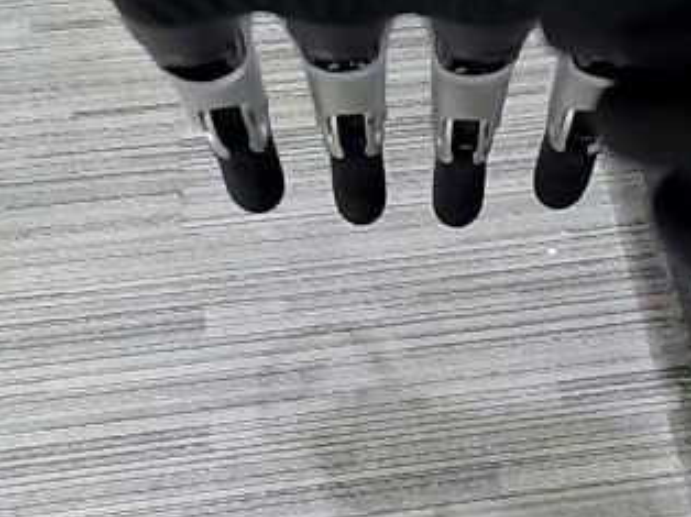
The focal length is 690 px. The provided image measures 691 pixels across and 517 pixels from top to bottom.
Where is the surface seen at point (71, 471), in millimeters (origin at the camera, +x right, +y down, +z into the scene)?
(-231, 184, 609)

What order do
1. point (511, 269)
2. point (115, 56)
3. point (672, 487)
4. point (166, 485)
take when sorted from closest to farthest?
point (672, 487) → point (166, 485) → point (511, 269) → point (115, 56)

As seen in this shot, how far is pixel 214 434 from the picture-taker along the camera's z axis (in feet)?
1.999

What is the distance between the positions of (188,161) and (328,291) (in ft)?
0.687

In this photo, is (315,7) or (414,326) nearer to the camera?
(315,7)

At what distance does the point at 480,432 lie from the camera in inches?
22.87

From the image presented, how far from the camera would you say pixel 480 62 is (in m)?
0.136

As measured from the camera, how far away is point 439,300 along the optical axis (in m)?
0.649

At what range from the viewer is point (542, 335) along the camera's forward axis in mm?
619

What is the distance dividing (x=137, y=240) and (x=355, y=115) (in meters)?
0.572

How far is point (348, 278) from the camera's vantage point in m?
0.671

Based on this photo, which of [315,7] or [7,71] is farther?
[7,71]

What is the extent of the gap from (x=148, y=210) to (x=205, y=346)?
16.2 cm

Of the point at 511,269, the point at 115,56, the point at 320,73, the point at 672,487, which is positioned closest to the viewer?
the point at 320,73

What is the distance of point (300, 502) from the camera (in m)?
0.570

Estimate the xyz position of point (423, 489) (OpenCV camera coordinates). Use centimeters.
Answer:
(6.5, 19.6, 56.2)

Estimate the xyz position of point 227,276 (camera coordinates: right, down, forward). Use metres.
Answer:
(-0.110, 0.019, 0.687)

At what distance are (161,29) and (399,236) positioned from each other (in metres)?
0.601

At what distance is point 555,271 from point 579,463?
0.622 ft

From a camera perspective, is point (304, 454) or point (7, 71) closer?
point (304, 454)

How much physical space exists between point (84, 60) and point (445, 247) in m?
0.449

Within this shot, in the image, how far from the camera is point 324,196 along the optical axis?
71.9 centimetres

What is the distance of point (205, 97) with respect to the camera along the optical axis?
0.153 meters
